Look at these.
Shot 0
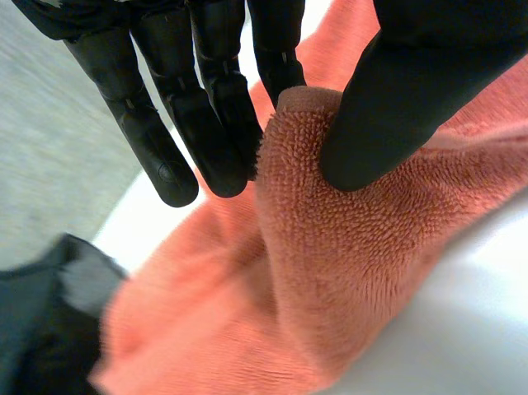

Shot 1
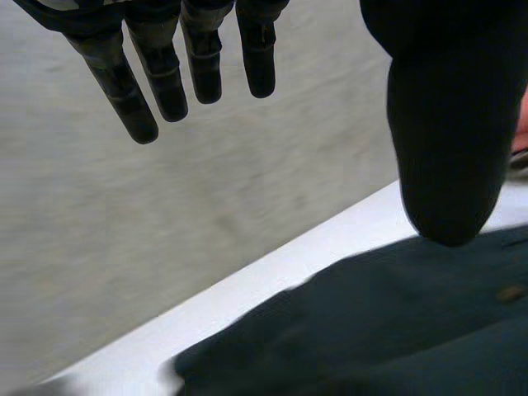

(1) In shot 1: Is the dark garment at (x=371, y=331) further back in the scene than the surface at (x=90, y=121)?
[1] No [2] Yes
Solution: 1
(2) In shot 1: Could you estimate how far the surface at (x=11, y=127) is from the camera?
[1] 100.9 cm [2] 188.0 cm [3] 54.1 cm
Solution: 3
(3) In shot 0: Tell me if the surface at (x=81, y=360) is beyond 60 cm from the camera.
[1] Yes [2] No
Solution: 2
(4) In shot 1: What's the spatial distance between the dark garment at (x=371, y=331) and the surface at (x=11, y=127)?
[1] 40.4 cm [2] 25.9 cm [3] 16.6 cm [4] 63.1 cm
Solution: 4
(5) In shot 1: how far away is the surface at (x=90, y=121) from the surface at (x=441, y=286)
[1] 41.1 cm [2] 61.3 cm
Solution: 2
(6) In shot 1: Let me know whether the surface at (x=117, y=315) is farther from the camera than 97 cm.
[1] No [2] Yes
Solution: 1
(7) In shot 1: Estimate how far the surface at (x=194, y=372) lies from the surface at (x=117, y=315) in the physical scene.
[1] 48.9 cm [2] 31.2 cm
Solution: 2
